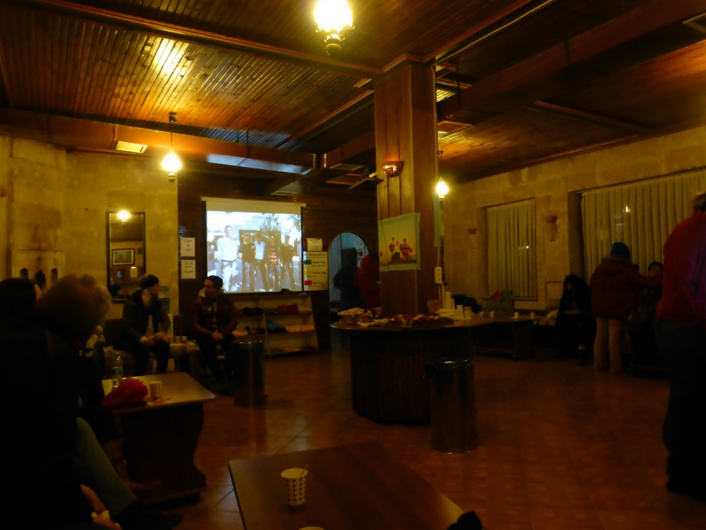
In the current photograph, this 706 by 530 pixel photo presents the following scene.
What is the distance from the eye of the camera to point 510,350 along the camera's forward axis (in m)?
8.71

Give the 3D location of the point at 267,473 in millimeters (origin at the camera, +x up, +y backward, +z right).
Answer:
(-884, -2215, -365)

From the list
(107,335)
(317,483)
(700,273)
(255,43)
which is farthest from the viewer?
(107,335)

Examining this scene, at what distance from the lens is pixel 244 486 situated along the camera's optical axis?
2.08 metres

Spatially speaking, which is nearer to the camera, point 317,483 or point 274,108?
point 317,483

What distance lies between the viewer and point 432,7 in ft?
14.2

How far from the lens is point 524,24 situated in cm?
486

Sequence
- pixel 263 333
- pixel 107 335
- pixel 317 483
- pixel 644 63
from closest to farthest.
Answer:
pixel 317 483 < pixel 644 63 < pixel 107 335 < pixel 263 333

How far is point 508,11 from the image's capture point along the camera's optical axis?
4391mm

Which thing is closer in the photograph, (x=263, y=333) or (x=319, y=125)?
(x=319, y=125)

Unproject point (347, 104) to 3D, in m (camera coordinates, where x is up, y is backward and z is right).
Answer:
(2.00, -6.48, -0.06)

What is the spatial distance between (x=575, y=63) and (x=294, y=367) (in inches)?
231

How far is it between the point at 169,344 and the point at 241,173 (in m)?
3.91

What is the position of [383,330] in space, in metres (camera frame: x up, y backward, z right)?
(-0.58, -4.65, 0.27)

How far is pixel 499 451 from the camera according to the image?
412cm

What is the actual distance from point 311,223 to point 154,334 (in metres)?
4.63

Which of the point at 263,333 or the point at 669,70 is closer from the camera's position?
the point at 669,70

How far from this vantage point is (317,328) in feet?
34.1

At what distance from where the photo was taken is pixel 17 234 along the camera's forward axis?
269 inches

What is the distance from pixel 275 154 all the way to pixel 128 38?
10.5 feet

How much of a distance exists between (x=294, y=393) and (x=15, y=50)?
4651 mm

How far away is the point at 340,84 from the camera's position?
591 cm

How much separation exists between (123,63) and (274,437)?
400 centimetres
